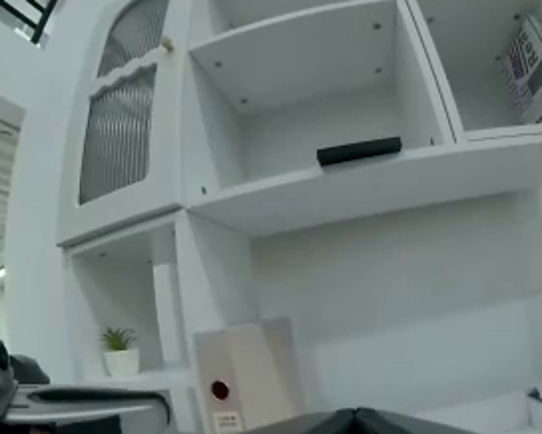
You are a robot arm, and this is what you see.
please estimate depth for pixel (x=100, y=92) Answer: Approximately 622 mm
please estimate depth for pixel (x=176, y=285) Answer: Approximately 732 mm
please estimate depth for pixel (x=94, y=257) Answer: Approximately 589 mm
